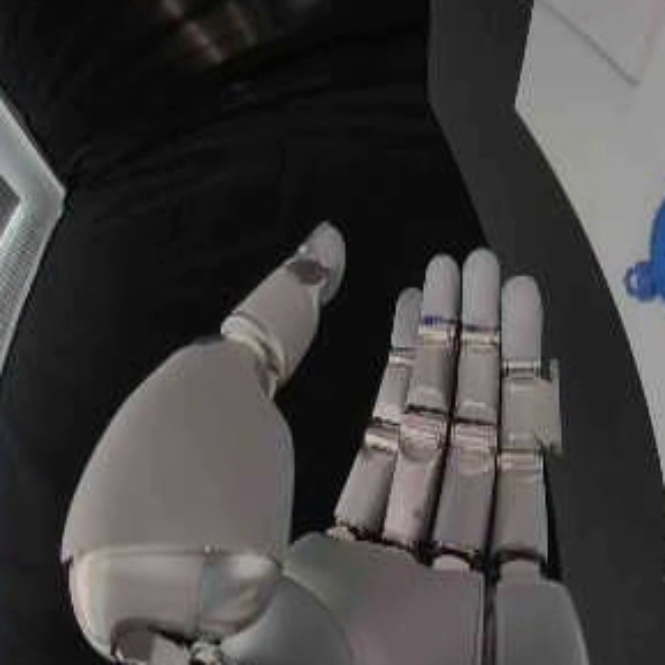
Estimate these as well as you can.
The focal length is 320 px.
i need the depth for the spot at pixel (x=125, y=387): I'd estimate 73.5 centimetres.
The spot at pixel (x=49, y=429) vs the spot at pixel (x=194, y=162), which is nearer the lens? The spot at pixel (x=49, y=429) is nearer the lens.
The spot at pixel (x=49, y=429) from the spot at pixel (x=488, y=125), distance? About 126.6 centimetres.
